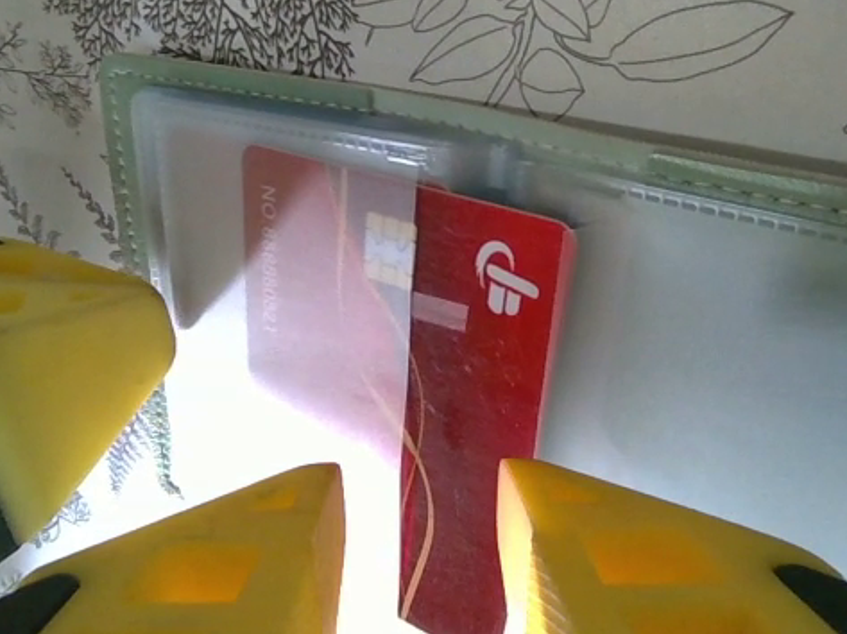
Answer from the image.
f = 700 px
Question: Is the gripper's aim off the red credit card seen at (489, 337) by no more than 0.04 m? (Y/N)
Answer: Y

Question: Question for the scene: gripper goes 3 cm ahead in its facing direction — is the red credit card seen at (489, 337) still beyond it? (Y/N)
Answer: N

